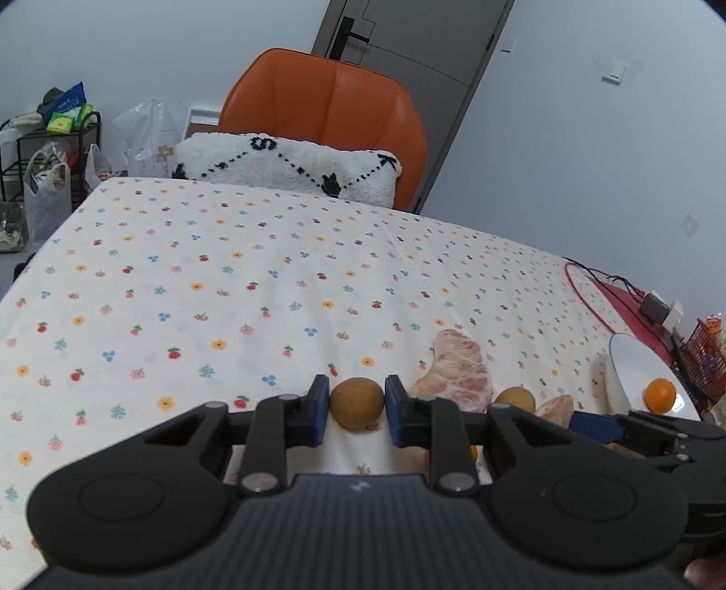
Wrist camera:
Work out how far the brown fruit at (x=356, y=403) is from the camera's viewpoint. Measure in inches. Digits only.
6.0

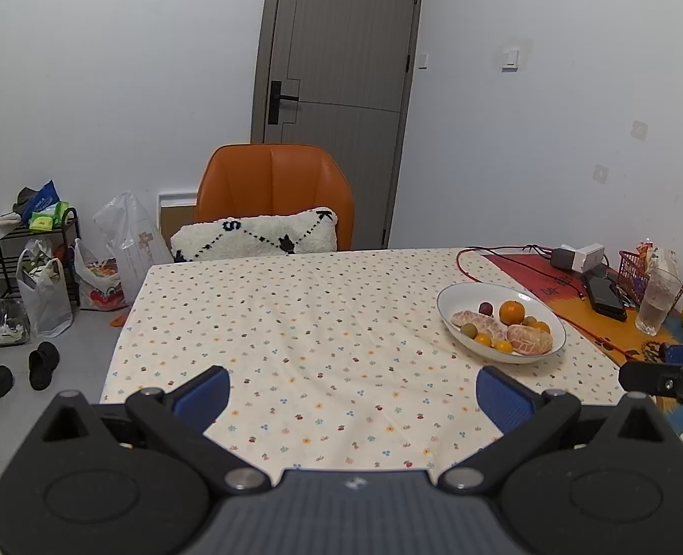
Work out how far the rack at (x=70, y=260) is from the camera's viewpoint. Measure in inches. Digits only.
61.8

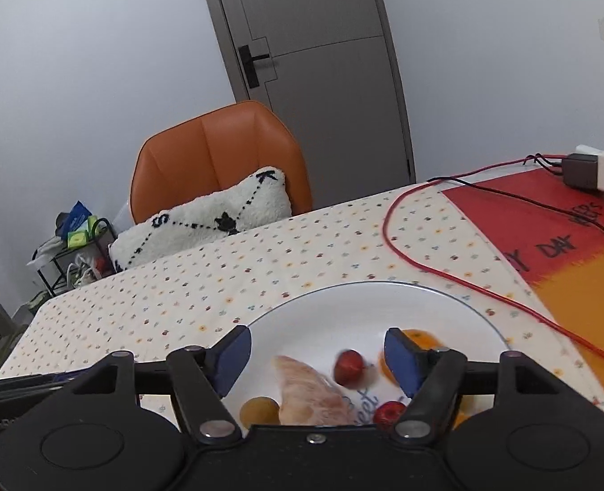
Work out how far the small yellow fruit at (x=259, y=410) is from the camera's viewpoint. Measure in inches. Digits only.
7.8

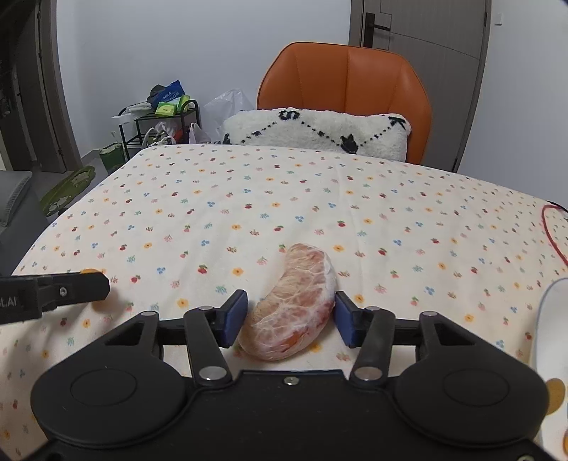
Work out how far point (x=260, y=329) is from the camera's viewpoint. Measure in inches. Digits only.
4.7

